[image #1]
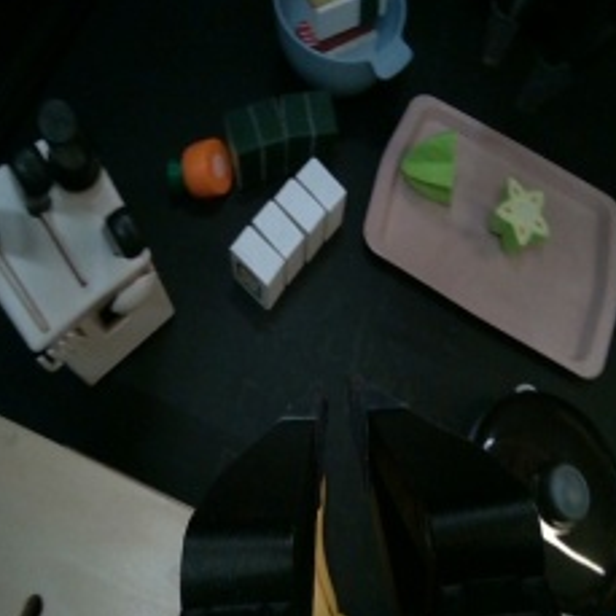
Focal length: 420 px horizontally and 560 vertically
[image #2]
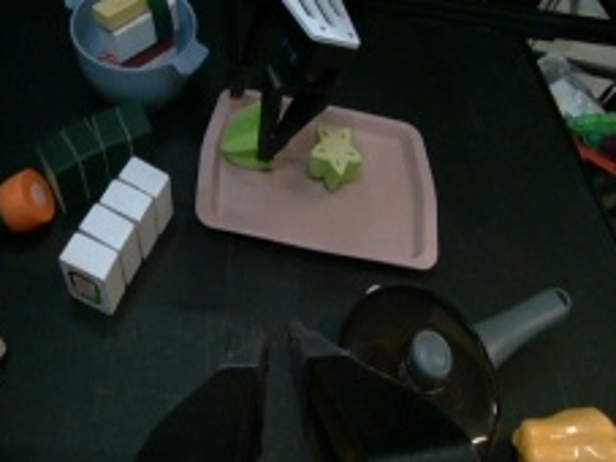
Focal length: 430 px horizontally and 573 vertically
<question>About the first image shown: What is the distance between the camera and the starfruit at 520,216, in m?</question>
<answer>0.331 m</answer>
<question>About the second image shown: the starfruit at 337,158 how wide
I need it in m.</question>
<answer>0.042 m</answer>
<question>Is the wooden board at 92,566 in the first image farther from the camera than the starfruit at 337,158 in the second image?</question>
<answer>nope</answer>
